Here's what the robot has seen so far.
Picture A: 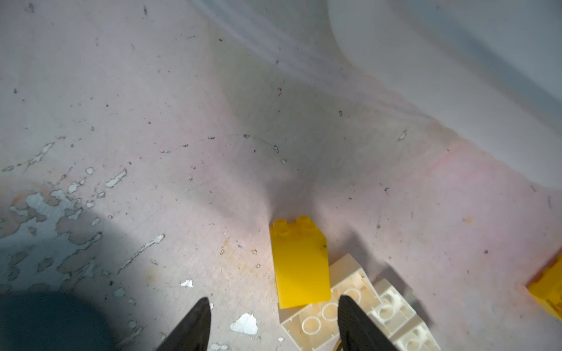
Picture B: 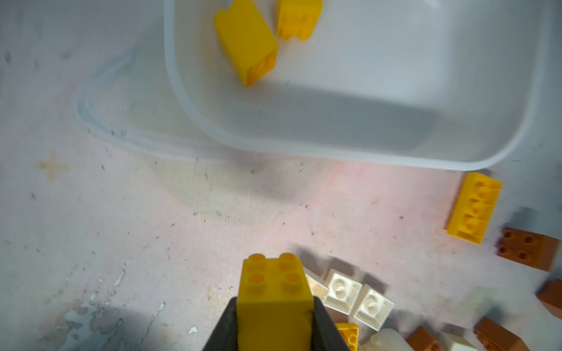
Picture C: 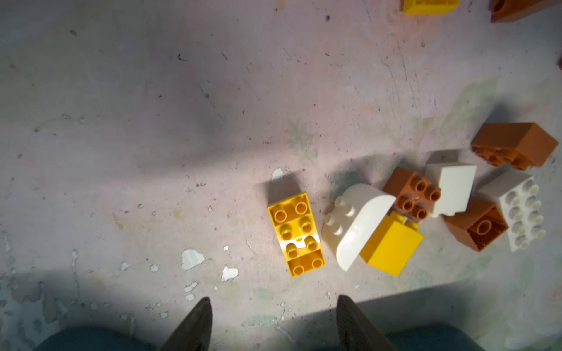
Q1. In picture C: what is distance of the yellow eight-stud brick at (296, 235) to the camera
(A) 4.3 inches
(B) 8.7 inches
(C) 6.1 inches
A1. (C) 6.1 inches

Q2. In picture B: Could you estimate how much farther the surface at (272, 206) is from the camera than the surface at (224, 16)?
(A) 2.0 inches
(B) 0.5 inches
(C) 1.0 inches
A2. (A) 2.0 inches

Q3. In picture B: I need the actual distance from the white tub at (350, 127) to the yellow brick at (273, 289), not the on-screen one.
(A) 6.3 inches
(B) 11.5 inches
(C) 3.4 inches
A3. (A) 6.3 inches

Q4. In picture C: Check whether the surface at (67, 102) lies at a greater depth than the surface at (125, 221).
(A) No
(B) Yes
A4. (A) No

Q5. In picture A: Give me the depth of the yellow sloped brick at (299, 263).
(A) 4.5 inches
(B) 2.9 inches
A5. (A) 4.5 inches

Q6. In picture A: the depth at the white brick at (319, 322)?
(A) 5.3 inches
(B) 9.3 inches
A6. (A) 5.3 inches

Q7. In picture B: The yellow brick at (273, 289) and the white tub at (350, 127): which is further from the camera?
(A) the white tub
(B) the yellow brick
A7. (A) the white tub

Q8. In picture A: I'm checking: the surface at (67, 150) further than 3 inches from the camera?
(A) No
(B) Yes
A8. (B) Yes

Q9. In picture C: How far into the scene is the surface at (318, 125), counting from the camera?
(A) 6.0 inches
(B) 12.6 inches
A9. (A) 6.0 inches

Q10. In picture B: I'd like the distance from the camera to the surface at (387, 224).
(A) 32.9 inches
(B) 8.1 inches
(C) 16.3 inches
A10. (B) 8.1 inches

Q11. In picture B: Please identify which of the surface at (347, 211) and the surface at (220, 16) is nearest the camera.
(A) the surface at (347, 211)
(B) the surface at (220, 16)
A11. (B) the surface at (220, 16)

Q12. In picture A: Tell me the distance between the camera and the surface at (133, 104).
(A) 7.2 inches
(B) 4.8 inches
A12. (B) 4.8 inches

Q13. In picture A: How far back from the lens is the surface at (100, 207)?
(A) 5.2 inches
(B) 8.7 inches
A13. (A) 5.2 inches

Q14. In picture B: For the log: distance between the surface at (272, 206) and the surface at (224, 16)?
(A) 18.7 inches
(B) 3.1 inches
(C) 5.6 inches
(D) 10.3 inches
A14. (C) 5.6 inches

